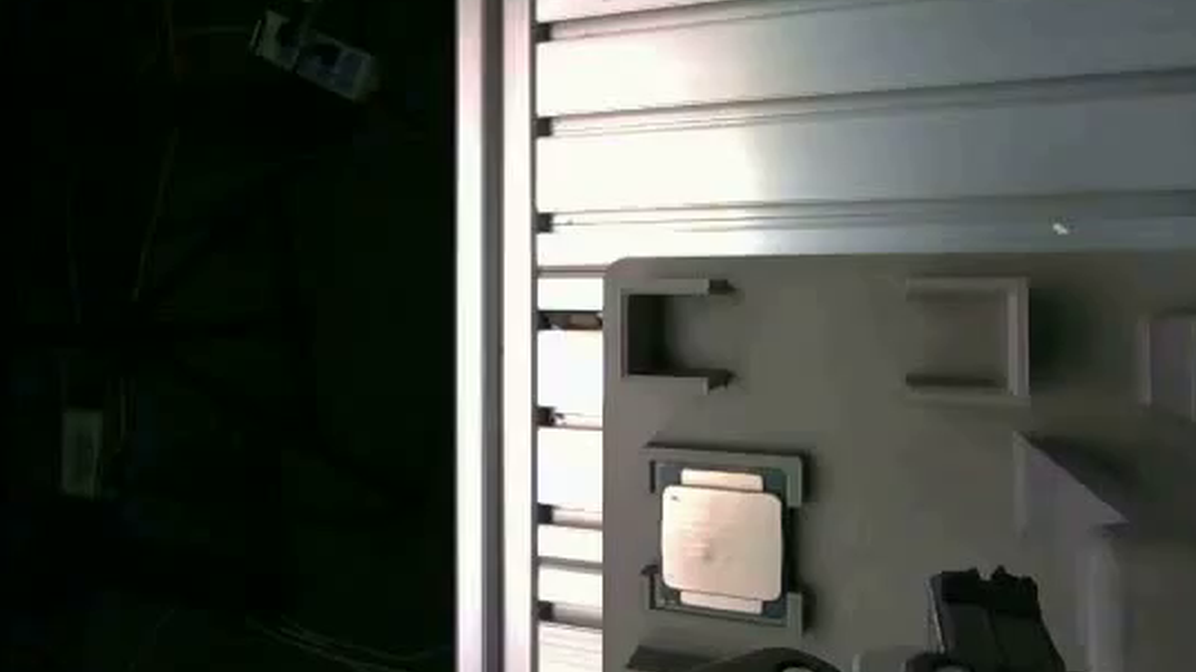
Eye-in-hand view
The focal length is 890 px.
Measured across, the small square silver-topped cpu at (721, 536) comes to 4.3 centimetres.
